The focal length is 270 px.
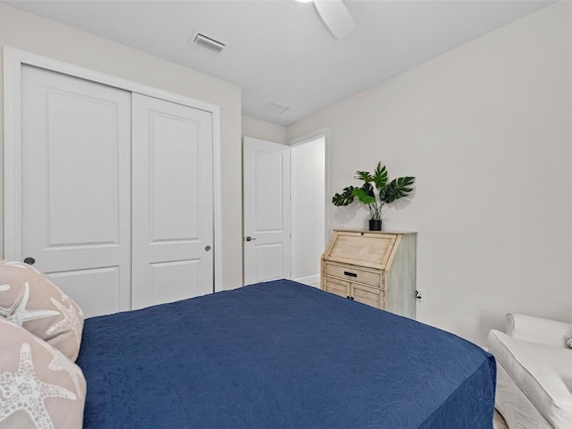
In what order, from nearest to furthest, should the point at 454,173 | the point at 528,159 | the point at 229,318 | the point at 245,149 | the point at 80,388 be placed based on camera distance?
the point at 80,388 → the point at 229,318 → the point at 528,159 → the point at 454,173 → the point at 245,149

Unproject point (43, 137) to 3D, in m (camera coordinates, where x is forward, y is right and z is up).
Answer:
(2.08, -1.77, 0.57)

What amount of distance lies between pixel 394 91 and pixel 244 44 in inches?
61.5

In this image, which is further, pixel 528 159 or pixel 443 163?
pixel 443 163

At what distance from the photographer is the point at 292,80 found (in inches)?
112

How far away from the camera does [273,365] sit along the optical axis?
2.94ft

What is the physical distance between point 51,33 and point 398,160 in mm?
3065

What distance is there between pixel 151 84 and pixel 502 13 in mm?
2847

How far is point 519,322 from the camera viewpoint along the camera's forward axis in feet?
5.47

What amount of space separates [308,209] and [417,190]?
2267 mm

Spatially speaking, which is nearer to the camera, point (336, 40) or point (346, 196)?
point (336, 40)

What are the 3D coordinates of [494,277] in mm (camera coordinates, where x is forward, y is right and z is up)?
(2040, 1644, -495)

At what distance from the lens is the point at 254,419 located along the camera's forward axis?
665 millimetres

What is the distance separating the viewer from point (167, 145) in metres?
2.61

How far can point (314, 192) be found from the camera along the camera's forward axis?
4.73 m

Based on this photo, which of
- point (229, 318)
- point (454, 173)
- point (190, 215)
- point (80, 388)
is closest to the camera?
point (80, 388)

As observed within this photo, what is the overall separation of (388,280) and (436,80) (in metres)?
1.87

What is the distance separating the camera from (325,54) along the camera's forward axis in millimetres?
2393

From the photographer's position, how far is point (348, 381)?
2.62 feet

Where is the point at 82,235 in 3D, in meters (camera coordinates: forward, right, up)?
(2.23, -1.61, -0.16)

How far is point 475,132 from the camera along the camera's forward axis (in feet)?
7.07

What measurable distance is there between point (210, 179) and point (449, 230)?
2.33 m

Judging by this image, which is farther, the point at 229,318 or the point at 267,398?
the point at 229,318
